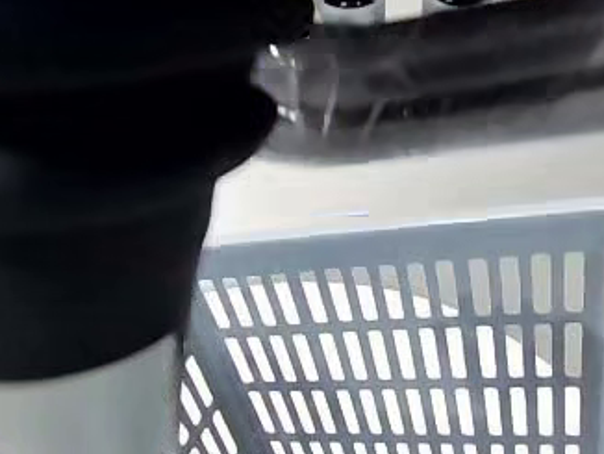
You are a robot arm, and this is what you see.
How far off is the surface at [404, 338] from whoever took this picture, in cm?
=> Close to 30.9cm.
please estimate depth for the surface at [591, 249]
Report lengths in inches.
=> It's 9.8in away.
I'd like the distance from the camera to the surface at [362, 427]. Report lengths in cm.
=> 34.9cm, roughly.
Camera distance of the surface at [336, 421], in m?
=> 0.349m or so.
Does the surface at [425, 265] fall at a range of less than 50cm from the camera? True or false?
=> True.
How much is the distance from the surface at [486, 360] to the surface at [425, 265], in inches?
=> Estimated: 2.7in.
